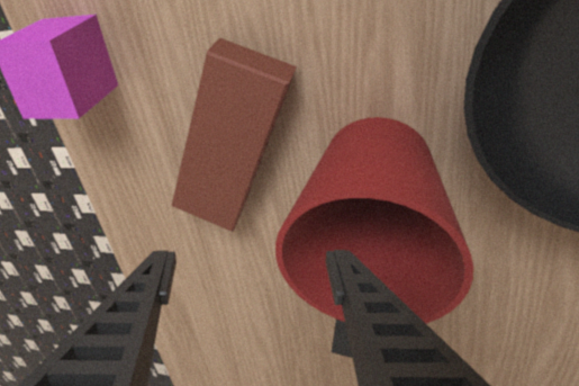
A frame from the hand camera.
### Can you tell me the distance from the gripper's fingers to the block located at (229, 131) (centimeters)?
11.7 centimeters from the fingertips.

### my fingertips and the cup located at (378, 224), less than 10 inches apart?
yep

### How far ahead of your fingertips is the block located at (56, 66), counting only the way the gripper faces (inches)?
Estimated 4.5 inches.

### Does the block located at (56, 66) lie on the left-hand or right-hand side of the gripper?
Pretty sure it's left.

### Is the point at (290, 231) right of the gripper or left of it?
Pretty sure it's right.

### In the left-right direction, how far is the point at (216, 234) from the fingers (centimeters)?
2.0 centimeters to the left, roughly.

